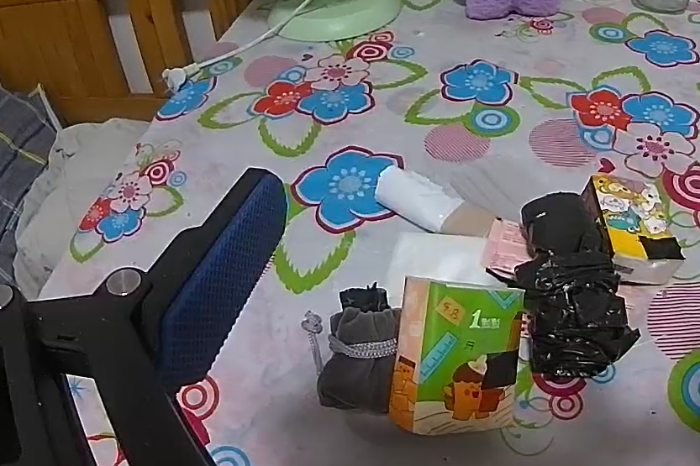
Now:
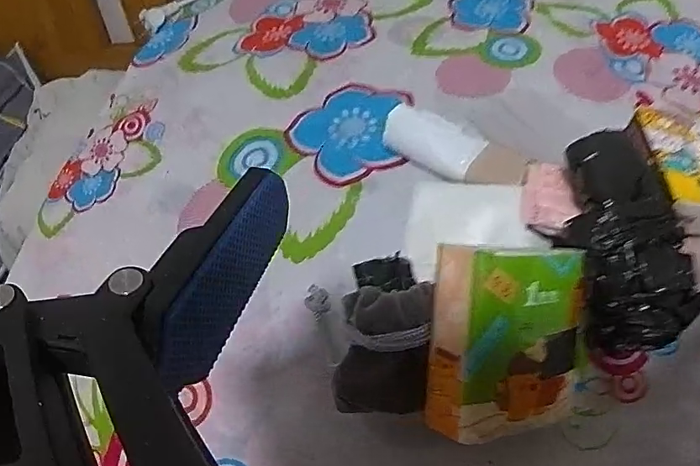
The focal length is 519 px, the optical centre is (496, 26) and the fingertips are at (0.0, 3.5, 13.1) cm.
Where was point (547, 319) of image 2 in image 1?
[489, 340]
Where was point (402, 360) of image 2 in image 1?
[373, 366]
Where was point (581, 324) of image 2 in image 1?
[522, 349]
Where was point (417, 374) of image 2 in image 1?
[385, 378]
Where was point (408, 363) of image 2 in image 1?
[379, 369]
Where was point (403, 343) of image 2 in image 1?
[375, 353]
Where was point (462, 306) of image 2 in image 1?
[419, 324]
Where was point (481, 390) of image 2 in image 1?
[431, 391]
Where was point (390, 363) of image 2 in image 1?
[364, 368]
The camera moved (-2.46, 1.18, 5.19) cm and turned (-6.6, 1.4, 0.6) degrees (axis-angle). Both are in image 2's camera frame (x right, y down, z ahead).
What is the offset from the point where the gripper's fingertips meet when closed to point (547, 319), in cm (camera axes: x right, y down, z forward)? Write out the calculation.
In image 1: (489, 340)
Lens distortion: too large to triangulate
Estimated depth: about 16.2 cm
Right of the camera: about 1.8 cm
Down from the camera: about 10.4 cm
Offset = (right, down, depth) - fingertips = (1.8, 10.4, 16.2) - (0.0, 3.5, 13.1) = (1.8, 6.9, 3.1) cm
Is that point where the fingertips would close? no
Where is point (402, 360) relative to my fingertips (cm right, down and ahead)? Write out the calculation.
In image 1: (373, 366)
Lens distortion: too large to triangulate
Estimated depth: about 14.9 cm
Right of the camera: about -3.2 cm
Down from the camera: about 11.5 cm
Offset = (right, down, depth) - fingertips = (-3.2, 11.5, 14.9) - (0.0, 3.5, 13.1) = (-3.2, 8.0, 1.8) cm
Is that point where the fingertips would close? no
